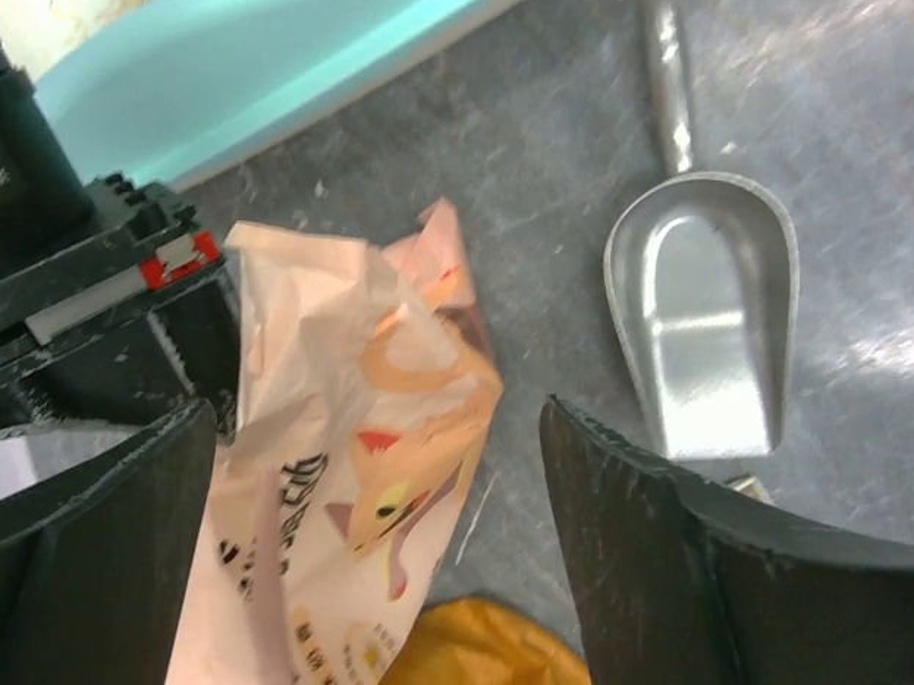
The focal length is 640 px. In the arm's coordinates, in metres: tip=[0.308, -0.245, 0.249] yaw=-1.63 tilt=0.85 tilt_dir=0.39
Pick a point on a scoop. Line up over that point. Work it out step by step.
Scoop: pixel (702, 253)
Where the gripper would land: (562, 315)
Offset right in the image ≈ 0.070 m
Offset up in the image ≈ 0.036 m
Image right, in the arm's axes = (cos(yaw), sin(yaw)) = (cos(-1.63), sin(-1.63)) = (-0.059, -0.998)
Image up, in the arm's axes = (-sin(yaw), cos(yaw)) = (0.998, -0.059)
Move = offset right × image right + offset up × image up = 0.070 × (-0.059, -0.998) + 0.036 × (0.998, -0.059) = (0.032, -0.072) m
Target = tip + move = (0.308, -0.245) + (0.032, -0.072) = (0.340, -0.317) m
Length of the move = √(0.032² + (-0.072)²) = 0.079 m
Lined up already (within 0.02 m)? 0.079 ≥ 0.02, so no
